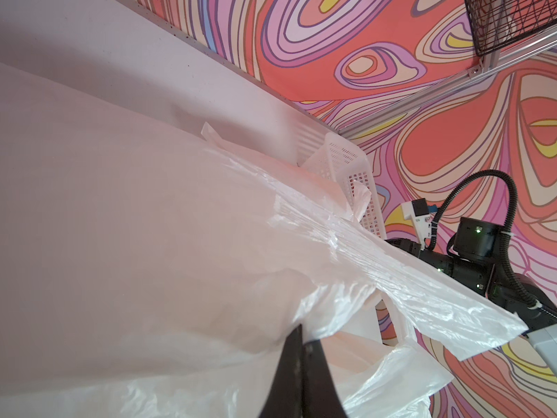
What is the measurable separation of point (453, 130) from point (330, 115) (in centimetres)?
37.2

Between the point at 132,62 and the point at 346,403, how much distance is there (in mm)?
419

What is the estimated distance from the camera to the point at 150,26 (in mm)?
349

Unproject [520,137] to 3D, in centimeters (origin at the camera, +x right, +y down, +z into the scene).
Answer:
(63.4, -17.4, 55.0)

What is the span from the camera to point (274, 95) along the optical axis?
0.589 metres

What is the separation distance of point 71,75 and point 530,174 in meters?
0.903

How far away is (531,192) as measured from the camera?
533 millimetres

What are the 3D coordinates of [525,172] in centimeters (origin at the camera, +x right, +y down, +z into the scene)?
(63.6, -8.8, 54.2)

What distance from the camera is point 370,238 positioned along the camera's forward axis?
6.22 inches

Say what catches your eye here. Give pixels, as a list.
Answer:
- open plastic bag (144, 217)

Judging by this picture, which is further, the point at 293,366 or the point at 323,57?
the point at 323,57

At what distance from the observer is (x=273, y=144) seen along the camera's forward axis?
50.9cm

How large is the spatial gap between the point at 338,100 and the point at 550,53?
53.2 cm

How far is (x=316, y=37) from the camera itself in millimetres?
470

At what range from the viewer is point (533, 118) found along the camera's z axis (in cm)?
53.6

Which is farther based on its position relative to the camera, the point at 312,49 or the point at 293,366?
the point at 312,49

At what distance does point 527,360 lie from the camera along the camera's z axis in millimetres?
533

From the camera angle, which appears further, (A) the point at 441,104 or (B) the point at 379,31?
(A) the point at 441,104
